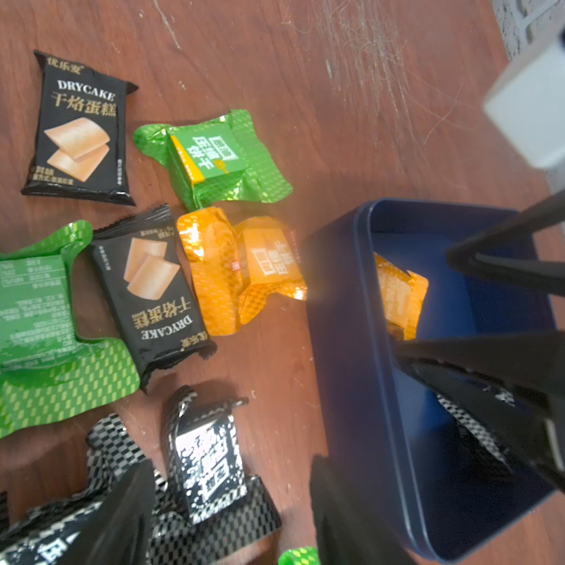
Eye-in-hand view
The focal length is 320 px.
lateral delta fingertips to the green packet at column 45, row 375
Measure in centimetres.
left 8.1 centimetres
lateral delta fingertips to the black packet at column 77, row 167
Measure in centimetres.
left 8.0 centimetres
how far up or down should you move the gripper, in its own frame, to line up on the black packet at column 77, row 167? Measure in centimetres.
up 6.7 centimetres
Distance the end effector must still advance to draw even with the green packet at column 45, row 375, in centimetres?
4.3 centimetres
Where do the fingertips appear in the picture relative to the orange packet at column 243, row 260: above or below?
below
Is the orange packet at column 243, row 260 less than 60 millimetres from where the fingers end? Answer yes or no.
no
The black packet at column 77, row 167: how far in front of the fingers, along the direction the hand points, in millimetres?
107 millimetres
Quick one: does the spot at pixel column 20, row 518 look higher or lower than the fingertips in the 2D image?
lower
